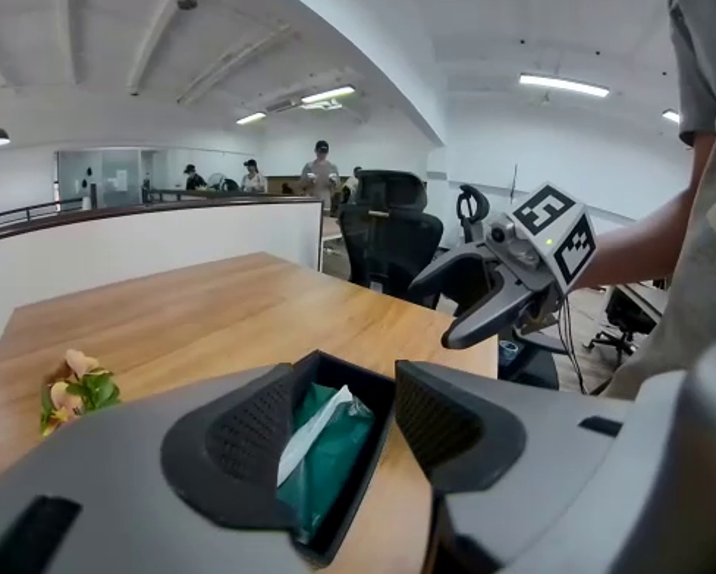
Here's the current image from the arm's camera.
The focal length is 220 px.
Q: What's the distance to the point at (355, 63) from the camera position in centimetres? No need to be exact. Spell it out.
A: one hundred twenty-six centimetres
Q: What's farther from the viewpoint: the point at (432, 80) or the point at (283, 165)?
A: the point at (283, 165)
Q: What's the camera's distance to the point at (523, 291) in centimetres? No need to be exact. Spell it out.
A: nineteen centimetres
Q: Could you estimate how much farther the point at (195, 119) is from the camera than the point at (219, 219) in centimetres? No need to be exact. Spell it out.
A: two hundred eighty-seven centimetres
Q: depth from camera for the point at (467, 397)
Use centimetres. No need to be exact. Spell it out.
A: eight centimetres
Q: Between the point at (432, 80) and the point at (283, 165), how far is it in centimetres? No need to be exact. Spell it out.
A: four hundred three centimetres
